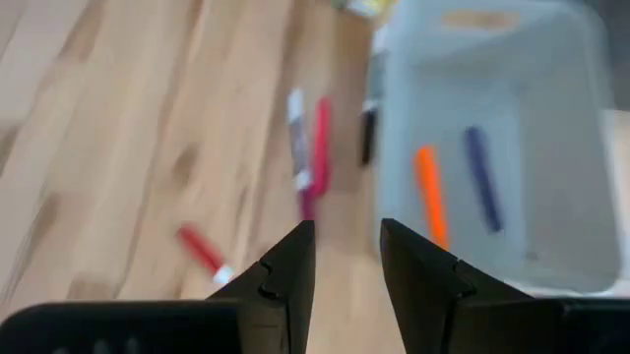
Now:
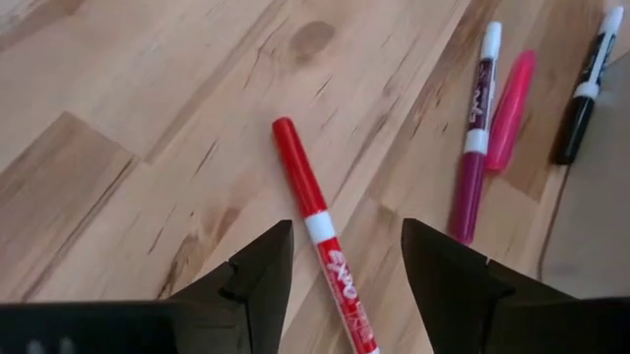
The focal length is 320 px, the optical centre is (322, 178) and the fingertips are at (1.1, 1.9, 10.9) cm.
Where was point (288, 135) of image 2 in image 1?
[191, 231]
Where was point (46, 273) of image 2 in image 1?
out of view
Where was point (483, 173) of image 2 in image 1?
[312, 198]
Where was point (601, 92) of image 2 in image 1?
[381, 100]
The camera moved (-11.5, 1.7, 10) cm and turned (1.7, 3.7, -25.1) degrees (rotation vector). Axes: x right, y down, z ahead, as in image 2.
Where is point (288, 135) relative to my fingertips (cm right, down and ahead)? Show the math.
Same point in image 1: (191, 231)
Lens distortion: small
Corrected for the turn = (191, 231) rotated by (-1.7, -3.7, 25.1) degrees = (154, 175)
Disparity in x = 154 − 288 = -134 px
Pixels from centre = 154 − 322 = -168 px
Depth = (focal length × move right − pixels from centre × move ahead) / disparity = (320 × (-11.5) − (-168) × 10) / (-134) = (-3680 − (-1680)) / (-134) = -2000 / (-134) = 14.9 cm
Right of the camera = (x − centre x) × depth / focal length = (288 − 322) × 14.9 / 320 = -1.6 cm
Down from the camera = (y − centre y) × depth / focal length = (135 − 178) × 14.9 / 320 = -2.0 cm
From the fingertips = (right, down, depth) − fingertips = (-1.6, -2.0, 14.9) − (1.1, 1.9, 10.9) = (-2.7, -3.9, 4.0) cm
Between the fingers? no
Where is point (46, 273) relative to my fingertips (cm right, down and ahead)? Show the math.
Same point in image 1: out of view, so can't triangulate
Depth by eye ≈ 12.0 cm
Right of the camera ≈ -10.5 cm
Down from the camera ≈ 3.6 cm
From the fingertips = (right, down, depth) − fingertips = (-10.5, 3.6, 12.0) − (1.1, 1.9, 10.9) = (-11.6, 1.7, 1.1) cm
Between the fingers? no
